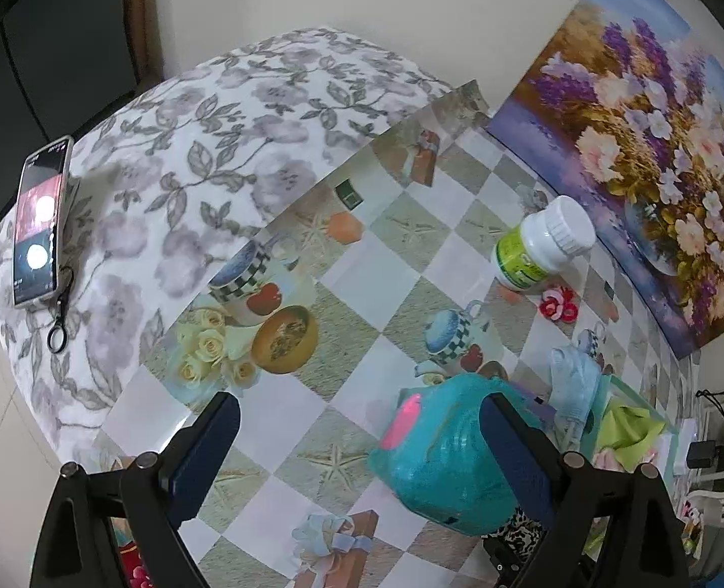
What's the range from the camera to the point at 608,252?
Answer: 0.371 meters
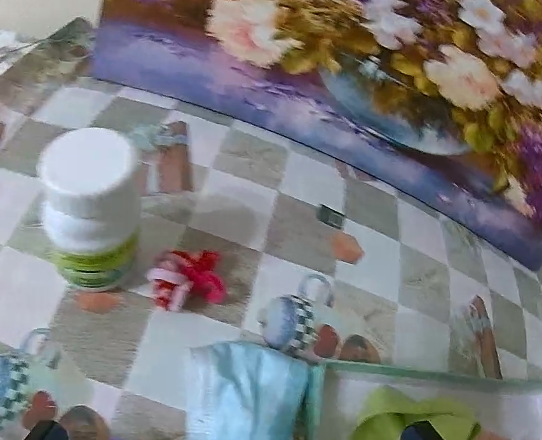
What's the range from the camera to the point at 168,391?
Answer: 0.217 meters
